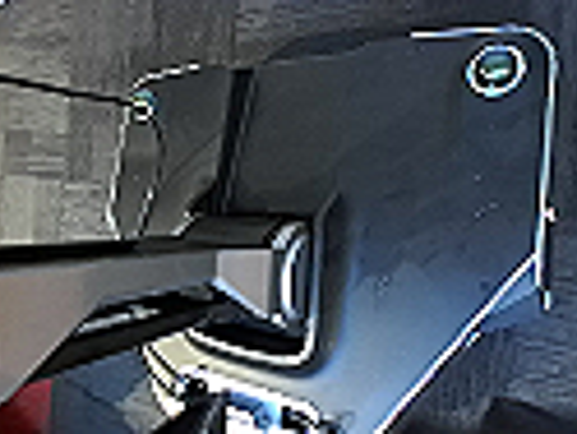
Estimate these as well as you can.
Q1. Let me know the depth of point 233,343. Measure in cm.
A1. 53.7 cm

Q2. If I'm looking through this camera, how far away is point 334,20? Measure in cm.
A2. 82.1 cm

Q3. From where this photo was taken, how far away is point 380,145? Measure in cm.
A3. 49.4 cm

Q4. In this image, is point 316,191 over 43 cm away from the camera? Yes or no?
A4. Yes

